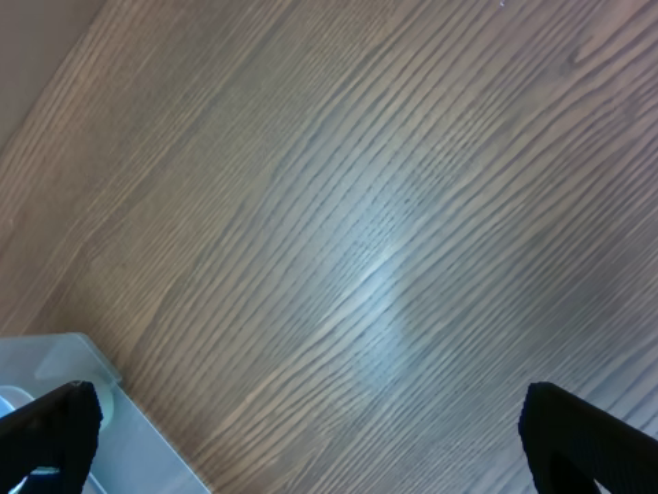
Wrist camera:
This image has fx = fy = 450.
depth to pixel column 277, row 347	37.6 centimeters
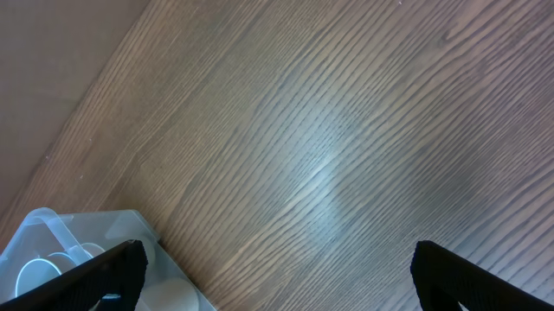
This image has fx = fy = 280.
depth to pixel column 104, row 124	46.4 centimeters
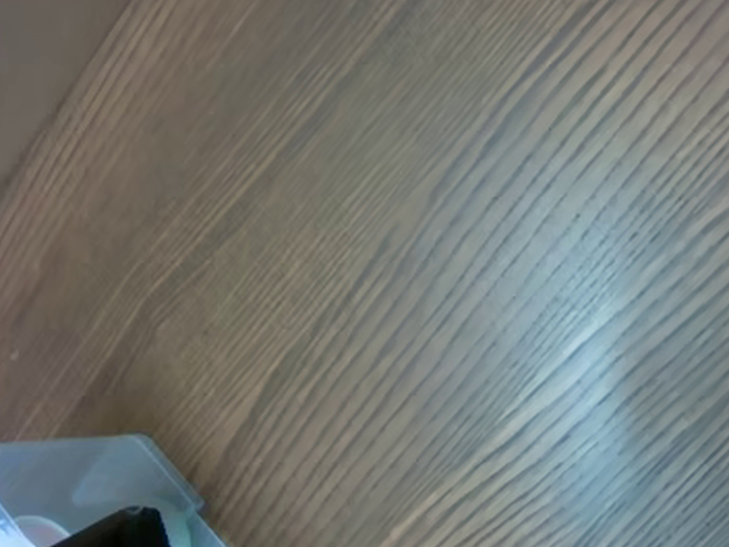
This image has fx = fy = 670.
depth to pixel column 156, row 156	47.5 centimeters
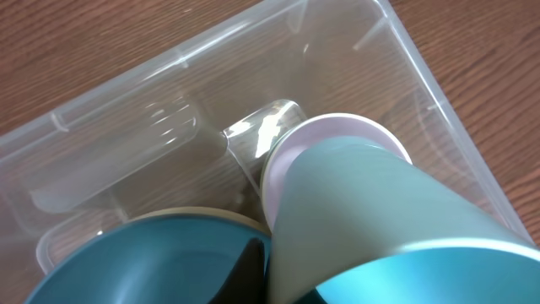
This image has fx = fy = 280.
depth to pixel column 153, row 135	23.4 centimeters
